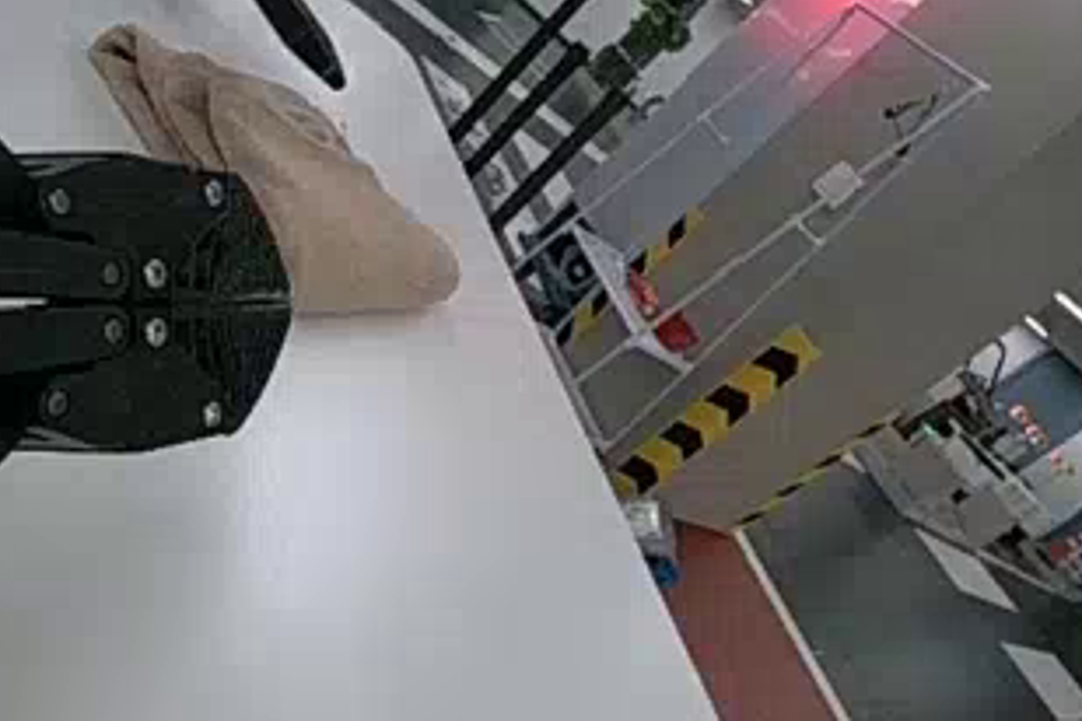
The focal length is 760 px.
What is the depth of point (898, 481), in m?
6.314
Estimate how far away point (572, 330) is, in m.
2.856
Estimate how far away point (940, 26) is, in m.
2.268
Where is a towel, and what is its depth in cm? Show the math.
Pixel: (215, 117)
Opposite edges: (130, 26), (405, 310)
Size in pixels = √((405 − 130)² + (310 − 26)²) = 395 px
True size ≈ 23.7 cm
Distance = focal length × true size / size in pixels = 760 × 23.7 / 395 = 45.6 cm
